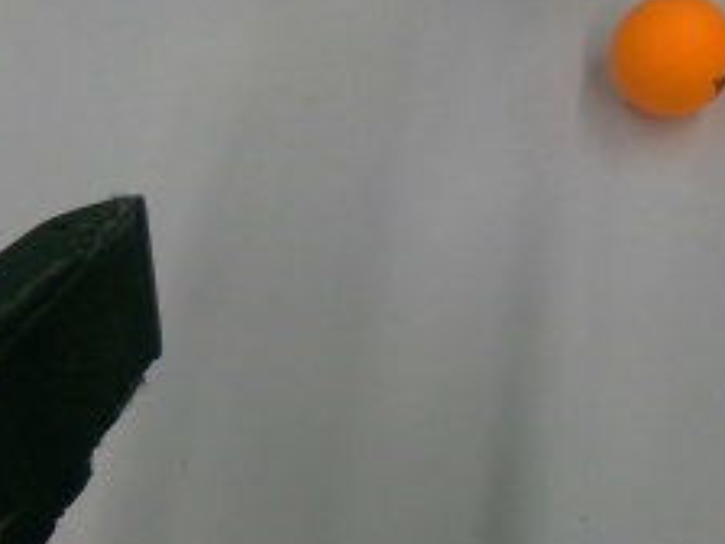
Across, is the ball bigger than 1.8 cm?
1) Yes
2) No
1)
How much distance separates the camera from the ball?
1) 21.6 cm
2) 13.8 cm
1)
